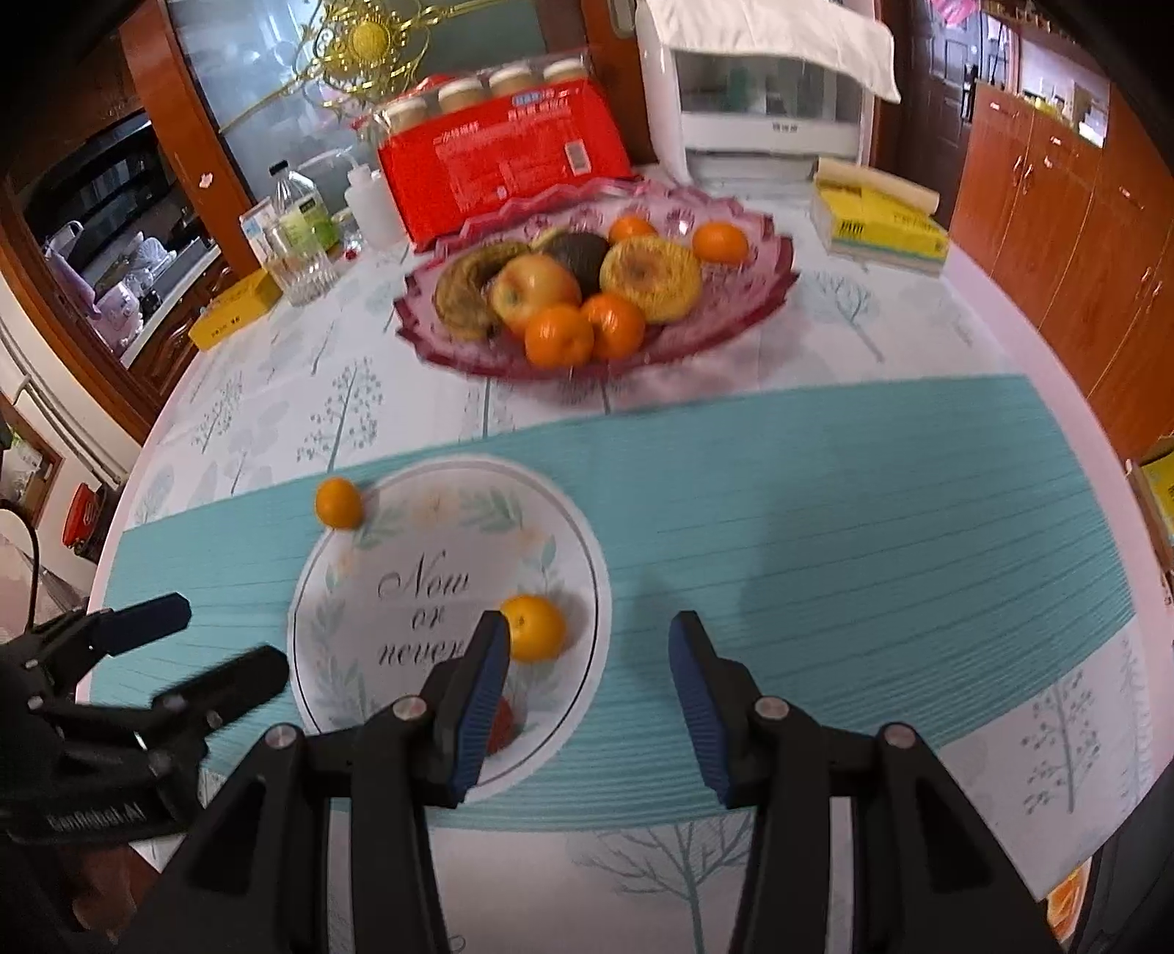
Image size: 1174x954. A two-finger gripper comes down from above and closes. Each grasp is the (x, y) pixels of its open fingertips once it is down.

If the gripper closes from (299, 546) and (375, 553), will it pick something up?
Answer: No

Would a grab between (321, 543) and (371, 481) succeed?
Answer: Yes

